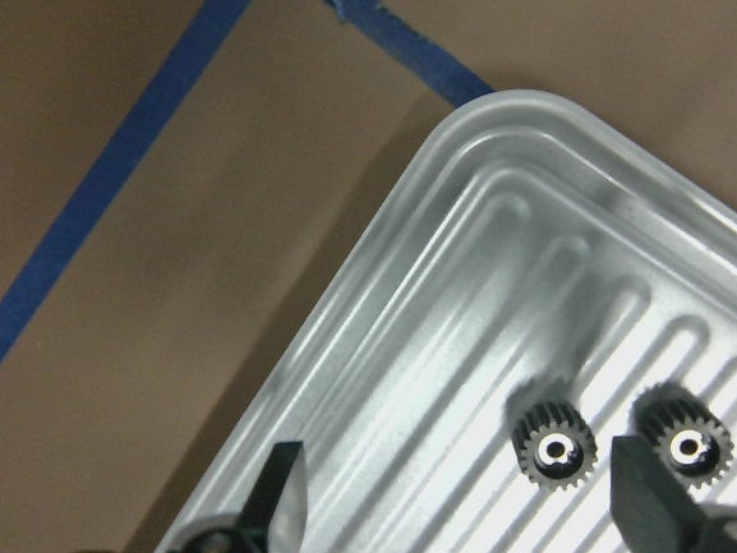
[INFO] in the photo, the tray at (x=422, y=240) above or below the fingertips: above
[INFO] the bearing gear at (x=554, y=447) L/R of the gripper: right
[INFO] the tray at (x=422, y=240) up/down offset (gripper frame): 5.9 centimetres up
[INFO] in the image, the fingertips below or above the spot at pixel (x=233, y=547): above
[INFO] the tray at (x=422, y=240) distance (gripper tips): 6.0 centimetres
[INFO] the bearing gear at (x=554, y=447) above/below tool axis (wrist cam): 0.3 centimetres up
